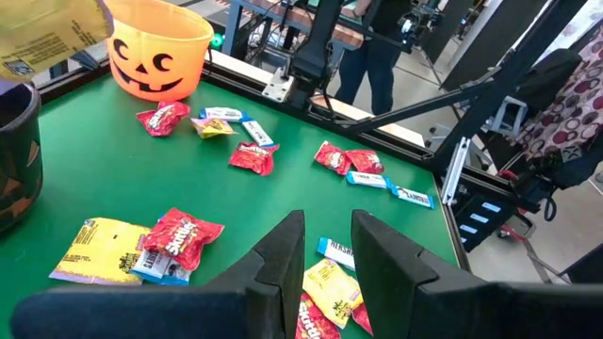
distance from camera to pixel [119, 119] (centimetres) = 50.0
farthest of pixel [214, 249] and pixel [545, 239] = pixel [545, 239]
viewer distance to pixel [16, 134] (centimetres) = 25.5
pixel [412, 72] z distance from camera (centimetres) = 450.3
